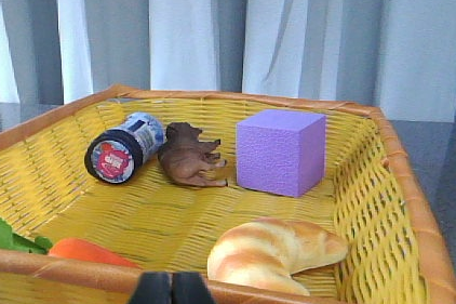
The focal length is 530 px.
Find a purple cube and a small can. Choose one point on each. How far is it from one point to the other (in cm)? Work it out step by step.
Purple cube: pixel (279, 144), depth: about 44.9 cm
Small can: pixel (125, 145), depth: about 46.3 cm
Difference in the image plane: about 13.1 cm
Depth difference = 46.3 - 44.9 = 1.4 cm
Total distance = sqrt(difference in the image plane^2 + depth difference^2) = sqrt(13.1^2 + 1.4^2) = 13.2 cm
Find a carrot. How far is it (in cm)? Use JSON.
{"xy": [68, 248], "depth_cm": 27.7}
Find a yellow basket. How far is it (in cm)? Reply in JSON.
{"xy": [392, 295], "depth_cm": 24.3}
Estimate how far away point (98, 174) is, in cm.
47.9
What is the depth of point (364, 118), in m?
0.530
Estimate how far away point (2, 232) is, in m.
0.282
